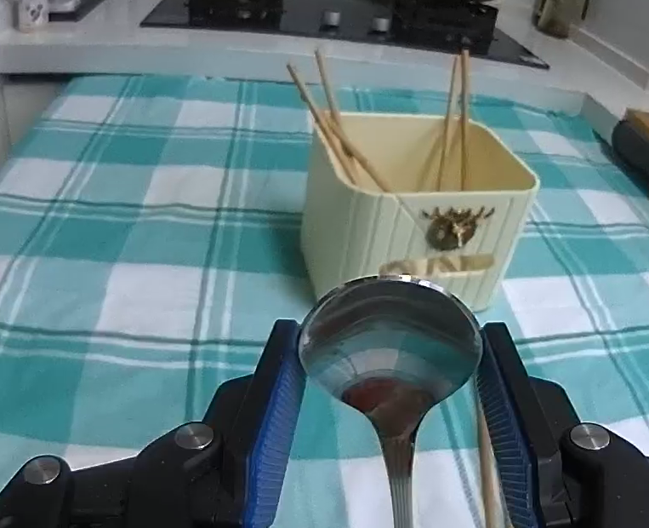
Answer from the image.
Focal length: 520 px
Compare the depth of the spot at [160, 467] and the spot at [623, 312]. Which is farther? Answer: the spot at [623, 312]
Would you say the spot at [141, 236] sits under 27cm away from the camera? Reply YES or NO. Answer: NO
Given the spot at [285, 349] and the spot at [168, 341], return the one closer to the camera. Answer: the spot at [285, 349]
how far away is the spot at [576, 240] from the camera in this shot
No need to be exact. Answer: approx. 54cm
how far apart the spot at [623, 312] and the spot at [141, 236]
No need to be exact. Answer: approx. 46cm
Compute the depth of the spot at [44, 333] in camera coordinates. No need to be exact. Answer: approx. 36cm
Determine the distance from the spot at [44, 333] to the spot at [160, 467]. No need to be exact. Answer: approx. 34cm
